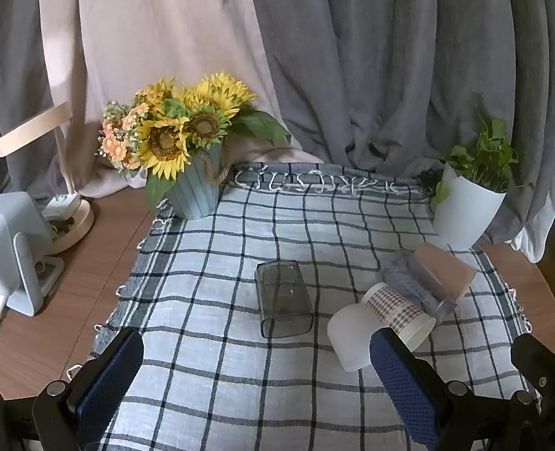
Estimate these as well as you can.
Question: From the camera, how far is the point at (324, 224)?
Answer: Around 52.5 cm.

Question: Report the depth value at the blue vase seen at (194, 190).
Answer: Around 49.0 cm.

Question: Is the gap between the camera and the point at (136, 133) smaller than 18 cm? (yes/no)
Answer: No.

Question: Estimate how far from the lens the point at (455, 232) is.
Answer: Around 47.3 cm.

